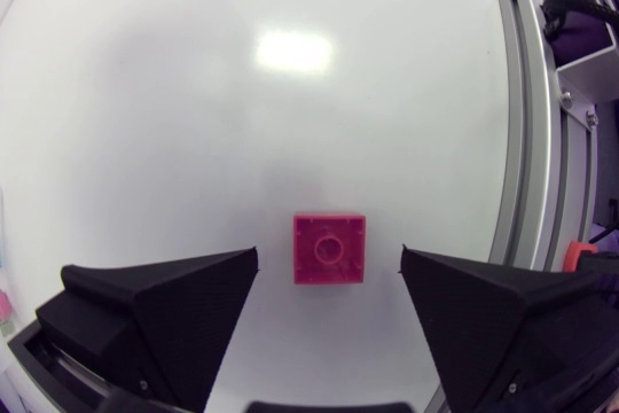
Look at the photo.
### Width across the red duplo brick, please.
about 0.032 m

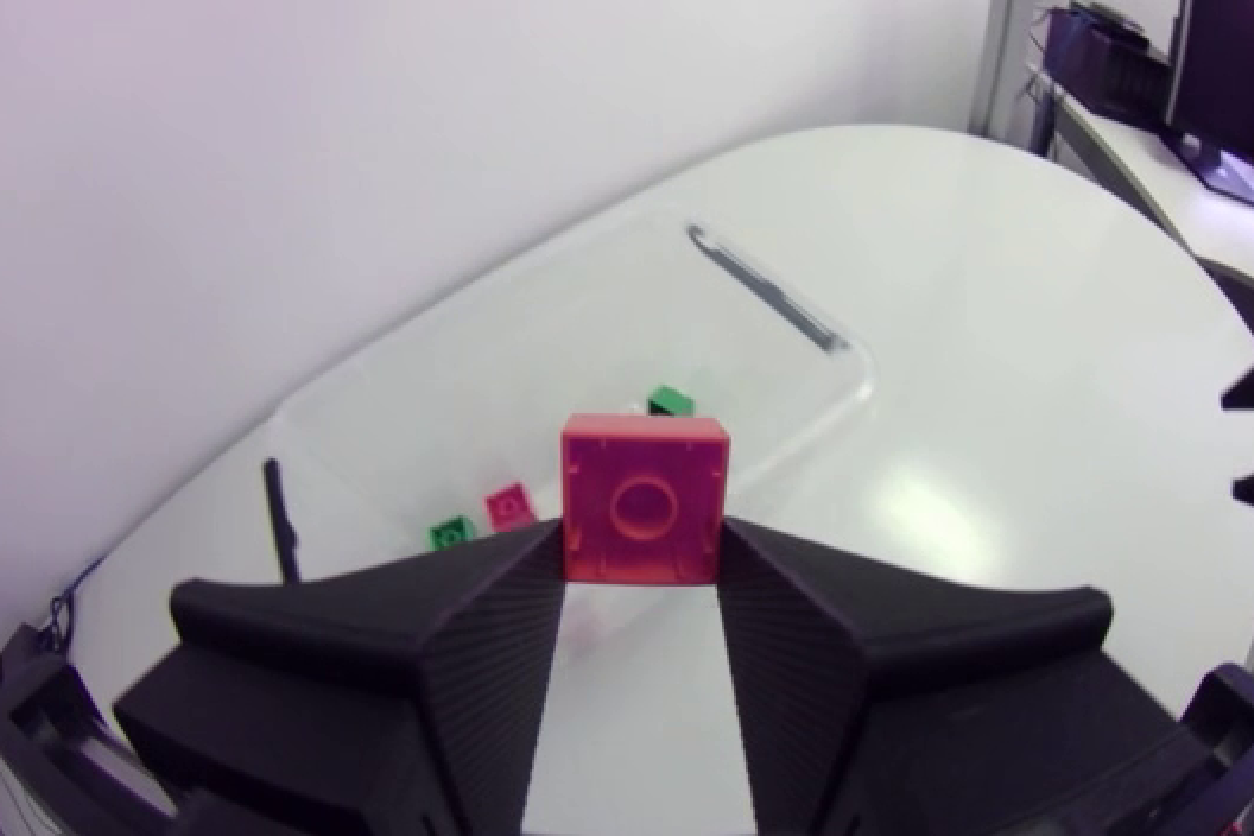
### Width across the red brick, please.
about 0.030 m

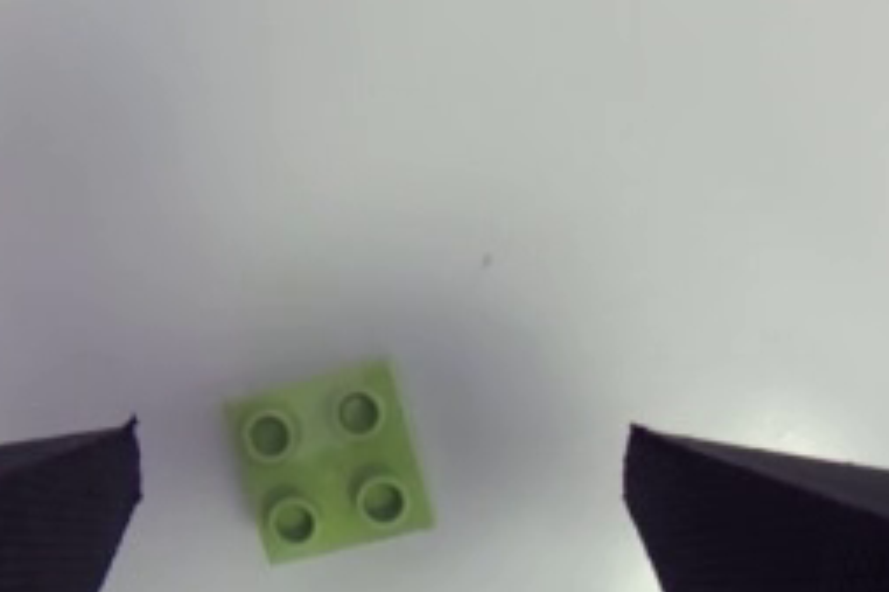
### Width across the green duplo brick, please.
about 0.032 m

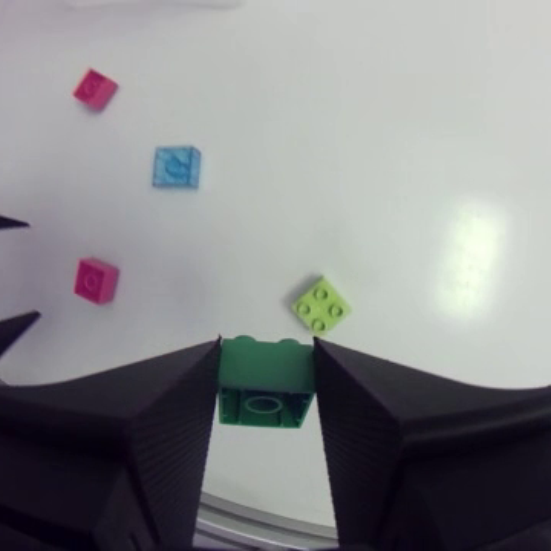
### Width across the lime brick seen at (322, 306), please.
about 0.033 m

